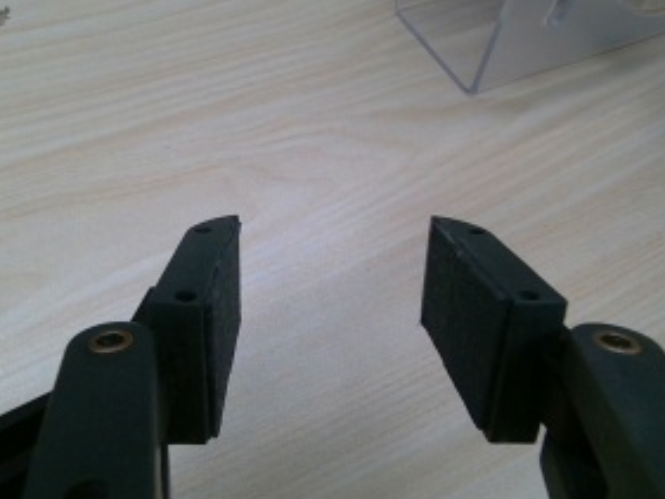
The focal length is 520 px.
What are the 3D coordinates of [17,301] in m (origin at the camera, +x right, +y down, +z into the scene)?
(-0.100, 0.017, 0.157)

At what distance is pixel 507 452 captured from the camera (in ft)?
0.484

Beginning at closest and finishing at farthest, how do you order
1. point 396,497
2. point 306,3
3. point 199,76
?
point 396,497
point 199,76
point 306,3

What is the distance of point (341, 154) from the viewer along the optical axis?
200 mm

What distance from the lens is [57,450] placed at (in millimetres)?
53

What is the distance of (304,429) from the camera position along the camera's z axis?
0.477 ft

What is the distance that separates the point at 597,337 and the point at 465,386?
0.026 meters

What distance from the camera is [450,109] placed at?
0.714ft

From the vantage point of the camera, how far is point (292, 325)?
16.2cm

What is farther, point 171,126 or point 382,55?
point 382,55

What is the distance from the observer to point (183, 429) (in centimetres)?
8.3

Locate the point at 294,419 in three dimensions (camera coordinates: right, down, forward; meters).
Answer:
(-0.011, 0.049, 0.146)

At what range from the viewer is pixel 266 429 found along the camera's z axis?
0.473 ft

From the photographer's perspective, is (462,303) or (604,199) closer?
(462,303)

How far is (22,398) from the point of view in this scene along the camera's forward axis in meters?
0.141

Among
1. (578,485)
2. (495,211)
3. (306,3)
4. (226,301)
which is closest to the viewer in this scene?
(578,485)

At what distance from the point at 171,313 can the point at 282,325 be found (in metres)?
0.086

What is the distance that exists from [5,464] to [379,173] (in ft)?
0.516

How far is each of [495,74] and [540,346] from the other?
16.4 cm

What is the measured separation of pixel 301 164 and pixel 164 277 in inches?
4.66

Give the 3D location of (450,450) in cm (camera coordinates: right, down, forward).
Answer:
(3.3, 5.7, 14.6)

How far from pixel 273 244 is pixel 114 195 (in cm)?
6.1

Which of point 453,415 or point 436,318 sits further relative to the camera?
point 453,415
